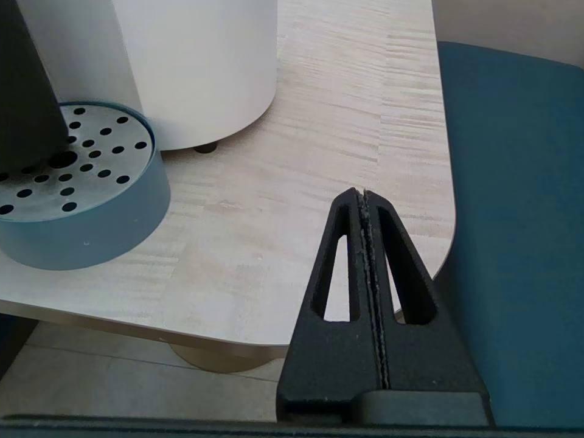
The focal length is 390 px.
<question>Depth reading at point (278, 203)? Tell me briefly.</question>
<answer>Depth: 314 millimetres.</answer>
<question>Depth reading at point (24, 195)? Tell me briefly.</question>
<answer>Maybe 252 millimetres.</answer>
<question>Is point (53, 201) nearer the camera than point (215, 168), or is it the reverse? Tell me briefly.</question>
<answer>Point (53, 201), it seems.</answer>
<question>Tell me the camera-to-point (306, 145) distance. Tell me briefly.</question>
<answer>363 millimetres or so.</answer>
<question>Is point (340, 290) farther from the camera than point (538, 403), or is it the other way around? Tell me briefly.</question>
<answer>That's point (538, 403).</answer>
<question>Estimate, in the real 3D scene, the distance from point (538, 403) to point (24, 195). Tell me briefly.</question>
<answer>Estimated: 590 millimetres.</answer>
